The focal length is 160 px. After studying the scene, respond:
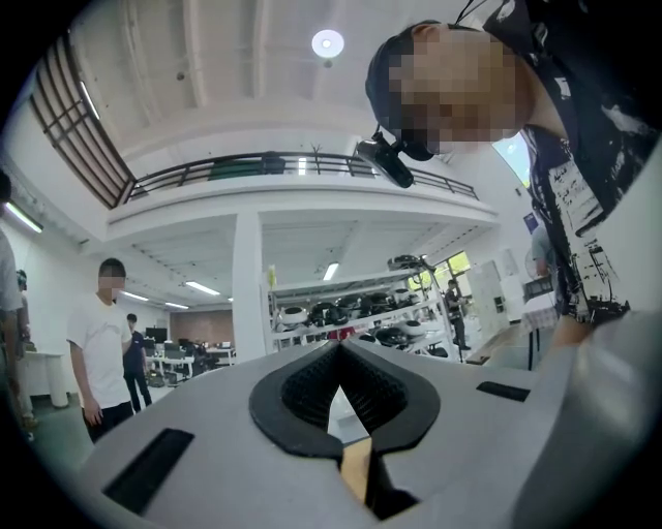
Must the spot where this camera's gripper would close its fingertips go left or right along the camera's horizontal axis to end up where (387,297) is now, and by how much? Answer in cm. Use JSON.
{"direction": "right", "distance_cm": 58.4}

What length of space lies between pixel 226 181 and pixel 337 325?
6.529ft

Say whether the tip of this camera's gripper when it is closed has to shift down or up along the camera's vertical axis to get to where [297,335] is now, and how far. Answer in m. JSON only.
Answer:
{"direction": "down", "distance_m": 0.569}

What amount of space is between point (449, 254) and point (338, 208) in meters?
4.991

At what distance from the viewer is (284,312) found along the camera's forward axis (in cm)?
150.0

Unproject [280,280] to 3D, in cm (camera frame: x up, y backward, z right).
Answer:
(-49.2, -457.9, -167.2)

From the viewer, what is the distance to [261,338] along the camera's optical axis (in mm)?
1185

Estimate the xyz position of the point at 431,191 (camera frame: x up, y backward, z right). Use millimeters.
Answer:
(1214, -2241, 1591)

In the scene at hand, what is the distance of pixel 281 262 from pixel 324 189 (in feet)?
7.250

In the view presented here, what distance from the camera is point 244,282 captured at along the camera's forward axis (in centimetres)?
127.0

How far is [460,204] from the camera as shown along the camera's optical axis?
2.477m

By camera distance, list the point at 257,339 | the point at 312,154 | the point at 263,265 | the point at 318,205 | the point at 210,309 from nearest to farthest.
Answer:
the point at 257,339
the point at 318,205
the point at 312,154
the point at 263,265
the point at 210,309

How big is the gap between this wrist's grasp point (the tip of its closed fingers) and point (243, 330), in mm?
1377

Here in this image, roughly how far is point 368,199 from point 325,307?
1417mm

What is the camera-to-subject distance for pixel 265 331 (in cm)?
124.4

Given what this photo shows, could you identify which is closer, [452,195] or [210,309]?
[452,195]

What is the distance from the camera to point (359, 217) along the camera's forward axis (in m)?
1.967

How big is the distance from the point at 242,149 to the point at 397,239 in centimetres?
540.5

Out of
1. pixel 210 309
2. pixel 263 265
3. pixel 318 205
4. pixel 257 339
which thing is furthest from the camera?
pixel 210 309

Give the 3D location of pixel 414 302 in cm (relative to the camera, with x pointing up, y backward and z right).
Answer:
(-43.8, -167.4, 89.9)

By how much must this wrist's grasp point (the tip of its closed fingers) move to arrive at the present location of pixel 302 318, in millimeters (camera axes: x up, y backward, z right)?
(-476, -1346, -333)

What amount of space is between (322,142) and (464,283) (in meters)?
6.713

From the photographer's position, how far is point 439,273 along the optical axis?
560.6 cm

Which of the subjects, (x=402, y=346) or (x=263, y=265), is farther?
(x=263, y=265)

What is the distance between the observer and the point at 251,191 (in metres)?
1.559

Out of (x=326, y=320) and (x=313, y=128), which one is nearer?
(x=326, y=320)

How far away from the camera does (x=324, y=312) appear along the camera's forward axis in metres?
1.480
